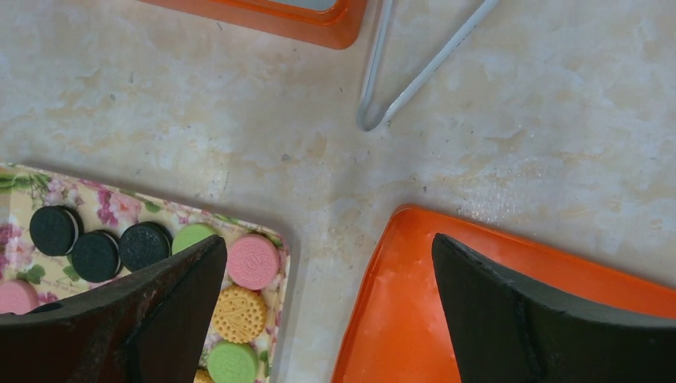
Q1. Could you estimate how far the orange cookie at x=240, y=311 is from the camera?
A1. 28.1 cm

Q2. Could you tell me the width of the pink cookie at x=252, y=253?
A2. 4.6 cm

